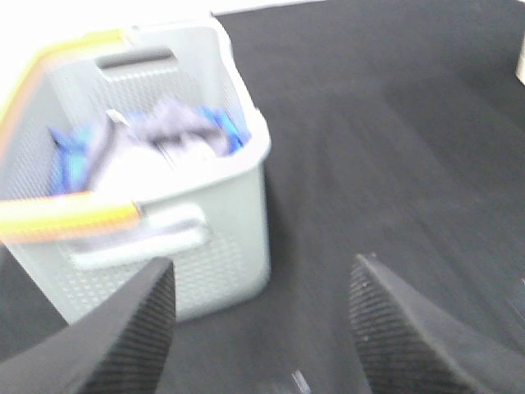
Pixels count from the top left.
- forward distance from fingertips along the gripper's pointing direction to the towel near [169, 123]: 0.418 metres
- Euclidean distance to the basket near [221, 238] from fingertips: 0.255 metres
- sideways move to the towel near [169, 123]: 0.113 metres left
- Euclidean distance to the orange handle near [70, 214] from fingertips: 0.230 metres
